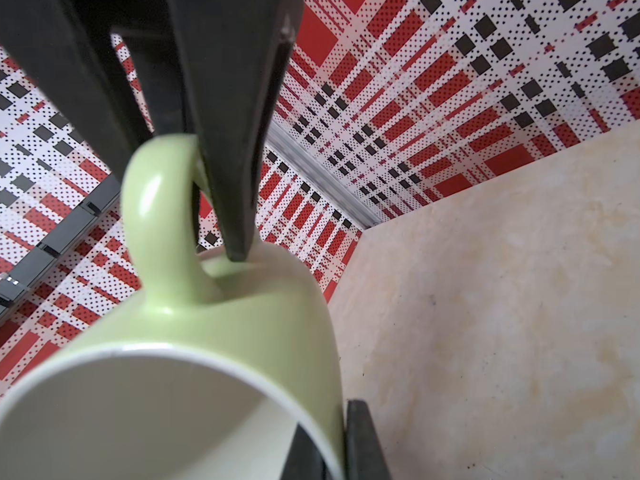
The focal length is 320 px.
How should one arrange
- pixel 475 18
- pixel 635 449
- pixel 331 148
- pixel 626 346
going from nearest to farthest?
pixel 635 449 → pixel 626 346 → pixel 475 18 → pixel 331 148

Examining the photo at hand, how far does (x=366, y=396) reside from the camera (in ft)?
1.37

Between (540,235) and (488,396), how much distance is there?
172mm

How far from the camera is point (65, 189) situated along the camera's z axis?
560mm

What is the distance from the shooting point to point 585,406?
0.729ft

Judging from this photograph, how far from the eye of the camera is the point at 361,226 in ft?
2.68

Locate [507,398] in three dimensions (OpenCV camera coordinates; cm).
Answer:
(16.2, 12.8, 27.0)

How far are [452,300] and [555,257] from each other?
12.1cm

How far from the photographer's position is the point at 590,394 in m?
0.22

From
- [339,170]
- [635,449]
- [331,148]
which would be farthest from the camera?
[339,170]

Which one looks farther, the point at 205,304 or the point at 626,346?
the point at 626,346

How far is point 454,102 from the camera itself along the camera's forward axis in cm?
48.3

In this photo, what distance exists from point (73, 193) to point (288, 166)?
0.41m

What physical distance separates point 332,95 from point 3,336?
63.2 centimetres

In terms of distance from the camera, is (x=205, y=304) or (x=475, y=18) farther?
(x=475, y=18)

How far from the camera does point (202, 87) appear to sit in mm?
63

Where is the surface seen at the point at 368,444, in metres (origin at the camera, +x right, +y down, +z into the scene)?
(0.012, 0.044, 0.074)

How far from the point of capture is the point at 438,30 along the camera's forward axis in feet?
1.38

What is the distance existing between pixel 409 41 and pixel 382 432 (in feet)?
1.57

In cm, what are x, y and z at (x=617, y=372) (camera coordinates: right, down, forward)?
(21.2, 8.8, 21.8)

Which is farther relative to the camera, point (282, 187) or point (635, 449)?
point (282, 187)

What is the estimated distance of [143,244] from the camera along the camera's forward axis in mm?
66

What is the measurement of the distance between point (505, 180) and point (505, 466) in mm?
337
